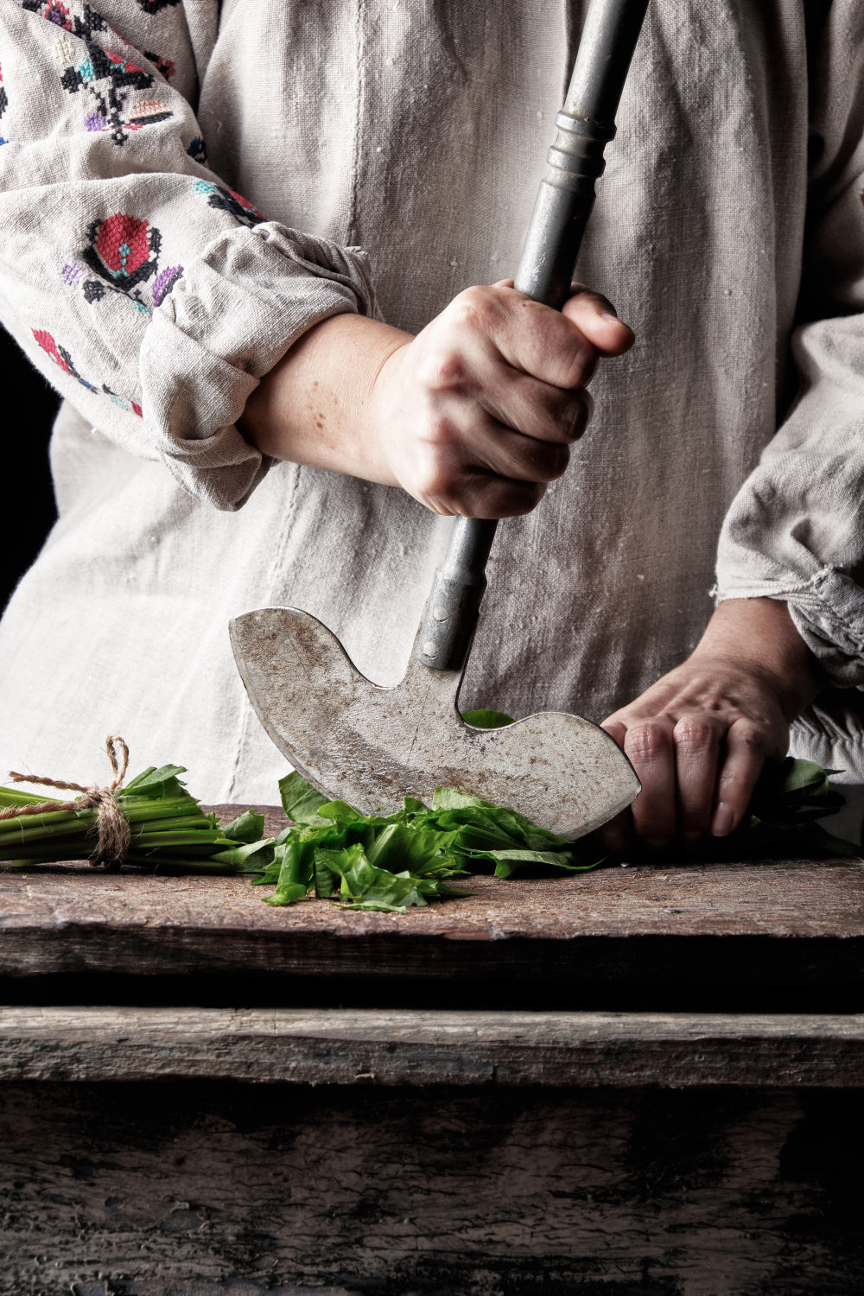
The picture puts the curved metal blade at (417, 733) at a depth of 88.9 cm.
End to end, the curved metal blade at (417, 733) spans about 22.5 cm.
